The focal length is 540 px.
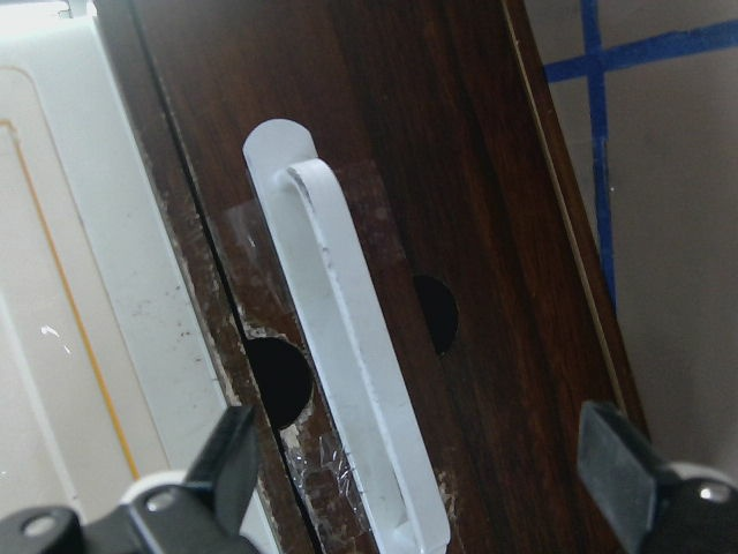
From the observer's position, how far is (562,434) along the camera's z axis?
276 millimetres

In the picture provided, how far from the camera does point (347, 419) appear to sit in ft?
0.72

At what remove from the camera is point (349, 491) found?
0.736ft

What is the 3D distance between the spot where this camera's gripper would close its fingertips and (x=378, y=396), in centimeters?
4.0

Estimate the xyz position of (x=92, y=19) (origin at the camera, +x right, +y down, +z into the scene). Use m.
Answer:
(-0.109, -0.098, 0.206)

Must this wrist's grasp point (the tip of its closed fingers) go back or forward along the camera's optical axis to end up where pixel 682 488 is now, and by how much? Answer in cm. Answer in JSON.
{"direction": "back", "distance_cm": 6.2}

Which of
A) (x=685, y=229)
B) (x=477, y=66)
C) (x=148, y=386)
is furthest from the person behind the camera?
(x=477, y=66)

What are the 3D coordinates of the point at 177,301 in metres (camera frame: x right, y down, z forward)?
(-0.079, 0.011, 0.212)

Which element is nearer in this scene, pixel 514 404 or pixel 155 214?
pixel 155 214

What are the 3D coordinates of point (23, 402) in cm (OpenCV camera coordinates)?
(-12.6, 4.5, 19.1)

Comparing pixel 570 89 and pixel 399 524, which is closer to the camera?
pixel 399 524

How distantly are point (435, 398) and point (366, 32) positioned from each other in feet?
0.56

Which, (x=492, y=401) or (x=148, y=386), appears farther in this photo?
(x=492, y=401)

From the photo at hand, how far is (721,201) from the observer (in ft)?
0.75

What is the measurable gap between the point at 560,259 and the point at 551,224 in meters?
0.02

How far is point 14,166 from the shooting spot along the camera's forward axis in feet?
0.64

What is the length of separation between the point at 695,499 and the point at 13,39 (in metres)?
0.25

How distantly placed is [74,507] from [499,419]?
0.18 m

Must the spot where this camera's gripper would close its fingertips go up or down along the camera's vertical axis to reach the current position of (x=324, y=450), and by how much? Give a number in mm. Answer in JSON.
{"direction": "down", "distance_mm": 34}

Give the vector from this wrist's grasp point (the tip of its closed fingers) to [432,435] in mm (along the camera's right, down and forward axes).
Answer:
(13, 34, 84)

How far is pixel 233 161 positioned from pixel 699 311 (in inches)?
8.69

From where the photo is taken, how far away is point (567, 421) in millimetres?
277

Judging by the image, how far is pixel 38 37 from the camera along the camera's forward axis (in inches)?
7.87

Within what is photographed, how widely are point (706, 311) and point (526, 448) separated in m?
0.11

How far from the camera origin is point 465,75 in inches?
10.48

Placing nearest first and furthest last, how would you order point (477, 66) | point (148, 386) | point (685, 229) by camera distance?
point (148, 386) < point (685, 229) < point (477, 66)

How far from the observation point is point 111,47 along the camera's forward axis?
0.667 feet
